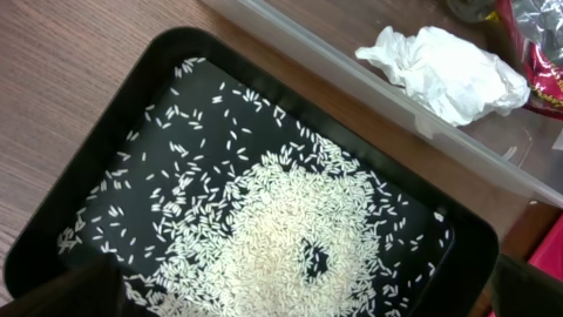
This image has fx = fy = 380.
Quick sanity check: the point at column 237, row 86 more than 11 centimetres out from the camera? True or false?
True.

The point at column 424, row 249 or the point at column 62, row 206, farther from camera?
point at column 424, row 249

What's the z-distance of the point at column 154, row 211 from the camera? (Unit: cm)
26.7

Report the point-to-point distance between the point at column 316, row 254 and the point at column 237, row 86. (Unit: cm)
13.3

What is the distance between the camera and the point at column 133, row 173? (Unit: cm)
26.3

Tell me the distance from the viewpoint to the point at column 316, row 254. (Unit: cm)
28.1

